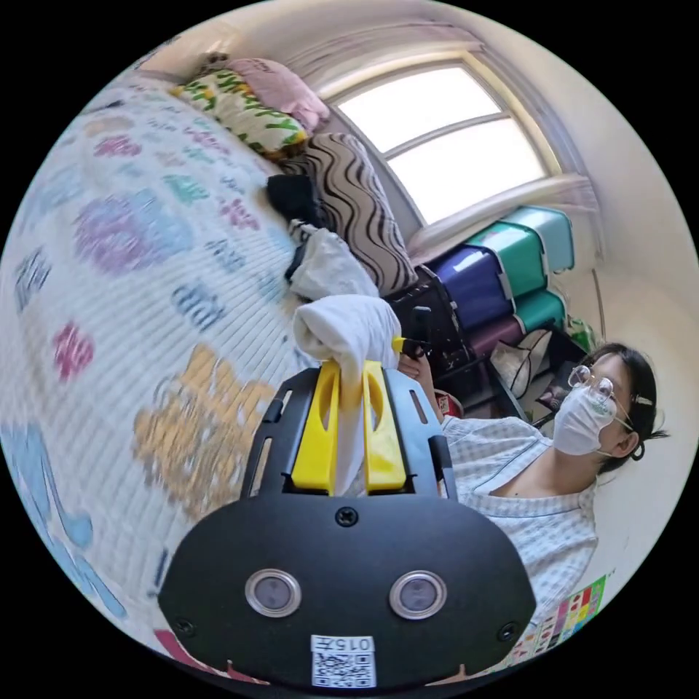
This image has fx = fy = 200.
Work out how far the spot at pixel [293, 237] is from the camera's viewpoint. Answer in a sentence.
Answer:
The depth is 579 mm.
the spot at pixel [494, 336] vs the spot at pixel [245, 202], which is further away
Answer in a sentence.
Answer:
The spot at pixel [494, 336] is further away.
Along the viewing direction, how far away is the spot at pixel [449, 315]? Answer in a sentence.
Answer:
The spot at pixel [449, 315] sits about 1061 mm away.
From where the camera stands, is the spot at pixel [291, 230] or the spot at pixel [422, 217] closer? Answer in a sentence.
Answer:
The spot at pixel [291, 230] is closer.
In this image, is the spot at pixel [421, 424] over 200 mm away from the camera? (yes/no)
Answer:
no
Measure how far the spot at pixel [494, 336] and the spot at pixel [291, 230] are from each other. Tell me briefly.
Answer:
1235 mm
